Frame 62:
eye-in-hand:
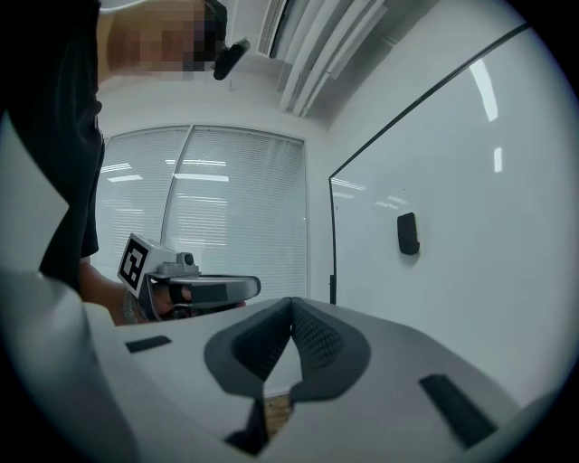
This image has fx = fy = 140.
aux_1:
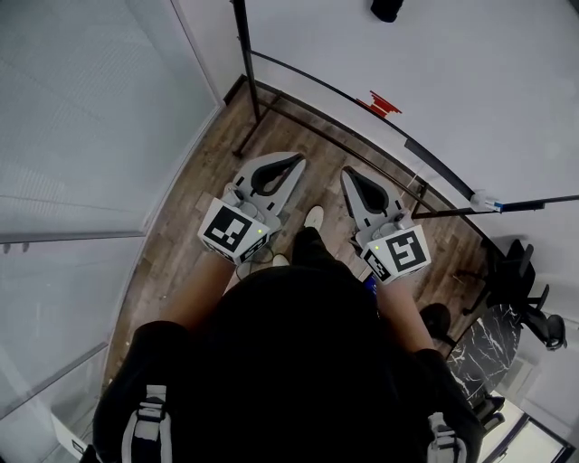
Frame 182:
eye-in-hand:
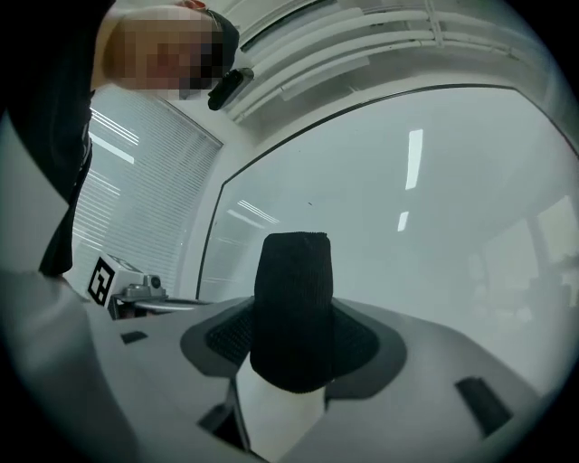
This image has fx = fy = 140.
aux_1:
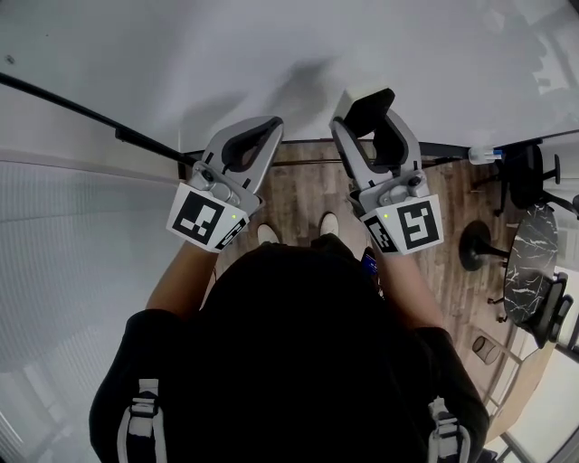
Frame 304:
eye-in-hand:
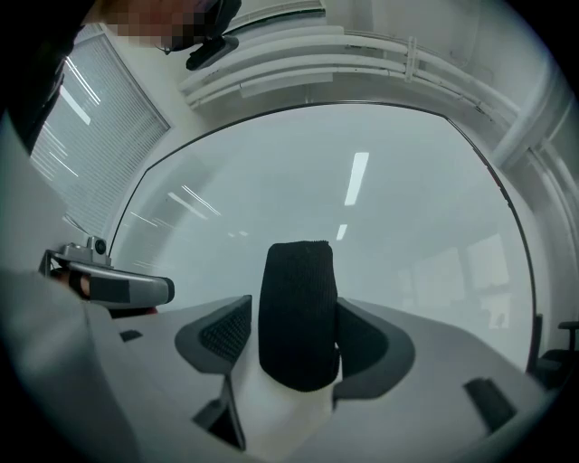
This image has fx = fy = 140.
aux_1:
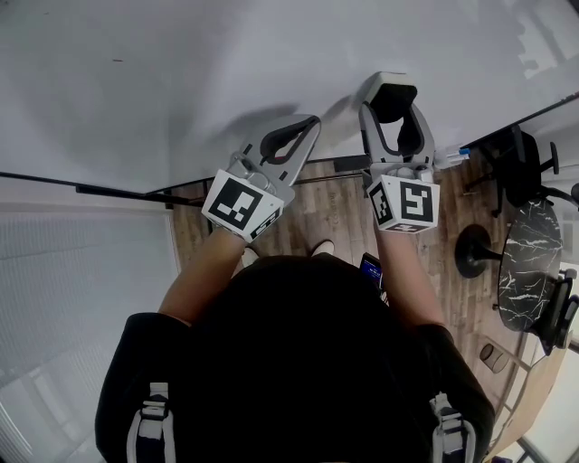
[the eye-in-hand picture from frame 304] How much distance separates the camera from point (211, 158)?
I'd estimate 27.1 cm.

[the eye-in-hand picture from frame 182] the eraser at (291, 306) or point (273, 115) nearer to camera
That's the eraser at (291, 306).

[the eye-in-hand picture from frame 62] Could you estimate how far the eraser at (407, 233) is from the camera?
Maybe 31.7 cm.

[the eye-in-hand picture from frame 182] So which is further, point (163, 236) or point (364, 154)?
Point (163, 236) is further.

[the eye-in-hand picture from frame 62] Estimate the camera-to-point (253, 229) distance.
Somewhere near 100.4 cm.

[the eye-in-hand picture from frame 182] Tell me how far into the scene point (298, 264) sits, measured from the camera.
Depth: 9.6 cm.

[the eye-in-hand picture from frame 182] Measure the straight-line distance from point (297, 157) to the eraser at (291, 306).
The distance is about 33.6 cm.

